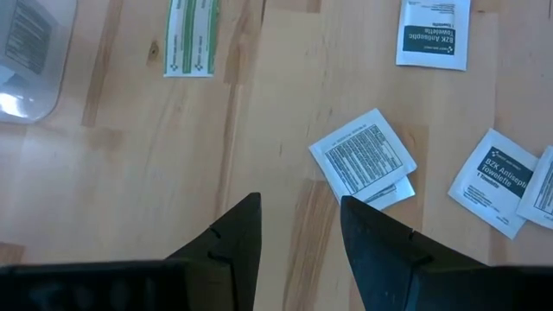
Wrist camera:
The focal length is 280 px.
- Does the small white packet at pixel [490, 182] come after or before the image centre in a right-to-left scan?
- Before
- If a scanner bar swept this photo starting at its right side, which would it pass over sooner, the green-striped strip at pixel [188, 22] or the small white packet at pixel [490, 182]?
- The small white packet
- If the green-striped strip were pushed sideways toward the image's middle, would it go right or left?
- Right
